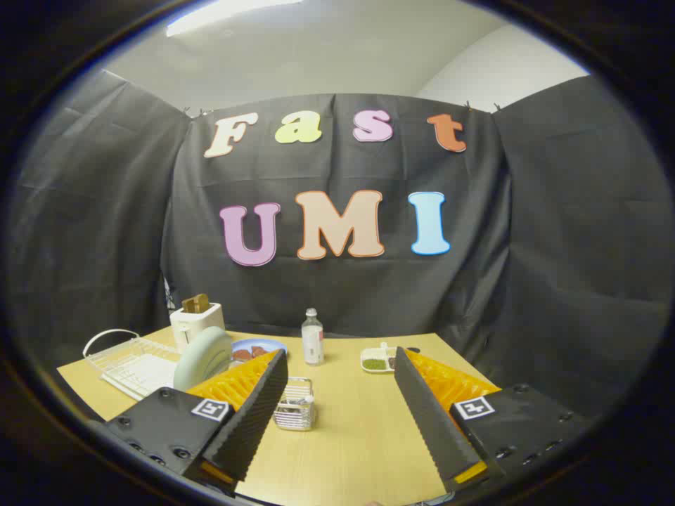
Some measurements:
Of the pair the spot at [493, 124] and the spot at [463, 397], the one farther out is the spot at [493, 124].
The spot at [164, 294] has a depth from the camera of 929 millimeters.
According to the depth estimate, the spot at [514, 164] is 784 millimeters from the camera.
